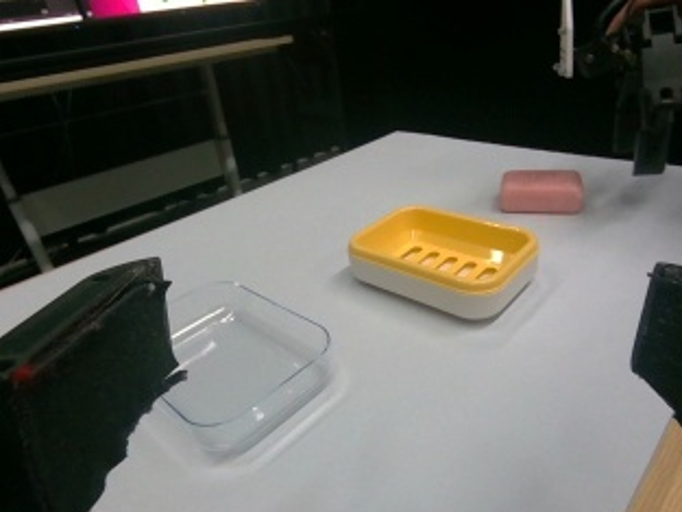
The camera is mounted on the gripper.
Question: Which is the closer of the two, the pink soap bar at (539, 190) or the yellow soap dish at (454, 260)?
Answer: That's the yellow soap dish.

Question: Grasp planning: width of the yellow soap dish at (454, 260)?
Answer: 13.7 cm

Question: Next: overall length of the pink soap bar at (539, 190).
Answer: Around 7.3 cm, longest side.

